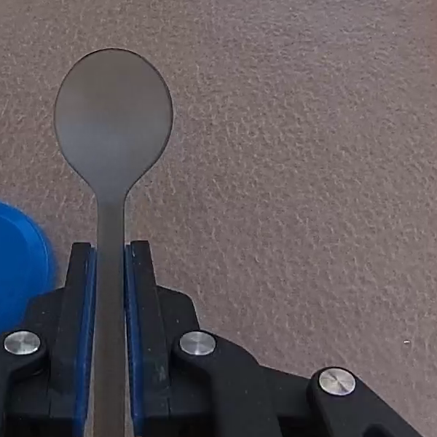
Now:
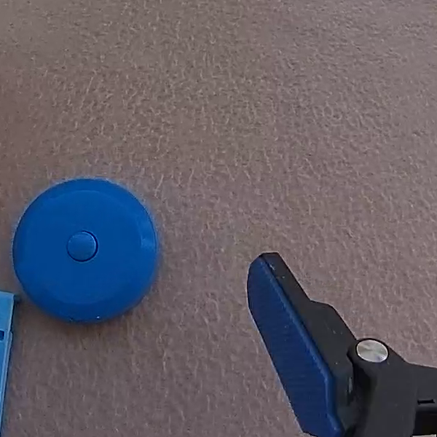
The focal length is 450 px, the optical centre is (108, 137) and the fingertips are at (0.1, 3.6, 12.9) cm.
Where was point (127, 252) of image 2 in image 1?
[19, 272]
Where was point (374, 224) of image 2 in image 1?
[285, 249]
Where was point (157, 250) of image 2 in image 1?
[52, 271]
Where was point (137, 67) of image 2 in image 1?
[50, 88]
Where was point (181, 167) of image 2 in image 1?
[83, 189]
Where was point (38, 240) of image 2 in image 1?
out of view
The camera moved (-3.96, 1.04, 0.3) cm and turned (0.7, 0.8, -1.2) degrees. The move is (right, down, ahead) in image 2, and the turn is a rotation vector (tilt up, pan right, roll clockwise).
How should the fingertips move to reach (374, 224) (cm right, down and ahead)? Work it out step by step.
In image 1: (285, 249)
Lens distortion: too large to triangulate
Depth by eye ≈ 14.5 cm
Right of the camera ≈ 10.0 cm
Down from the camera ≈ 3.3 cm
From the fingertips = (right, down, depth) − fingertips = (10.0, 3.3, 14.5) − (0.1, 3.6, 12.9) = (9.9, -0.3, 1.6) cm
If I closed now, would that point be between the fingertips? no
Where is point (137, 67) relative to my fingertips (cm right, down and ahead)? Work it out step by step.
In image 1: (50, 88)
Lens distortion: small
Without the rotation = (50, 88) rotated by (-0.7, -0.8, 1.2) degrees = (45, 92)
Shift in x = 45 − 137 = -92 px
Pixels from centre = 45 − 108 = -63 px
Depth = (focal length × move right − pixels from centre × move ahead) ÷ shift = (450 × (-3.96) − (-63) × 0.3) ÷ (-92) = (-1782 − (-18.9)) ÷ (-92) = -1763.1 ÷ (-92) = 19.2 cm
Right of the camera = (x − centre x) × depth ÷ focal length = (137 − 108) × 19.2 ÷ 450 = 1.2 cm
Down from the camera = (y − centre y) × depth ÷ focal length = (67 − 137) × 19.2 ÷ 450 = -3.0 cm
From the fingertips = (right, down, depth) − fingertips = (1.2, -3.0, 19.2) − (0.1, 3.6, 12.9) = (1.1, -6.6, 6.3) cm
If I closed now, would that point be between the fingertips? no
